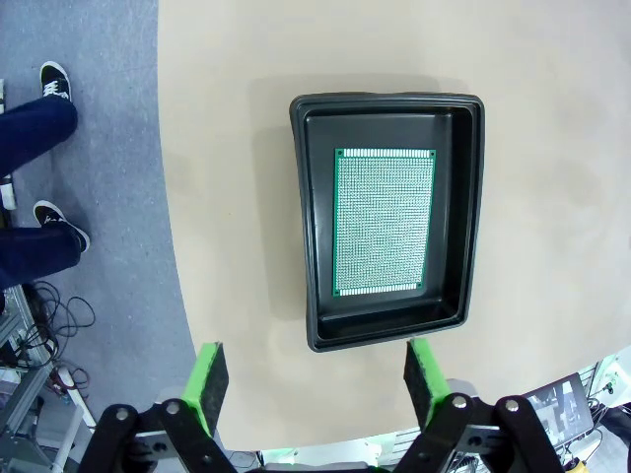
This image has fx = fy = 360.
camera range to the surface at [589, 117] = 10.7 inches
camera range to the surface at [268, 300] = 11.2 inches
camera range to the surface at [185, 99] = 8.7 inches
